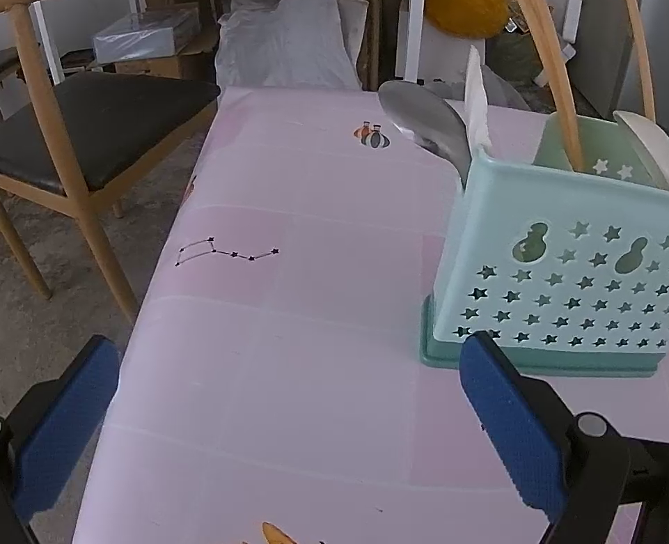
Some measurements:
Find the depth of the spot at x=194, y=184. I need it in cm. 40.2 cm.
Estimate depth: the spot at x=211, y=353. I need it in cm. 25.7 cm.
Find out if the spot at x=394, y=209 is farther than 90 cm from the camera No.
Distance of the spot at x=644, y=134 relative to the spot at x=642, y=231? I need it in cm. 4.5 cm.
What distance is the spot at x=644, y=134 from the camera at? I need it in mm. 154 mm.
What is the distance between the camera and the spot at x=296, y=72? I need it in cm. 139.9 cm.
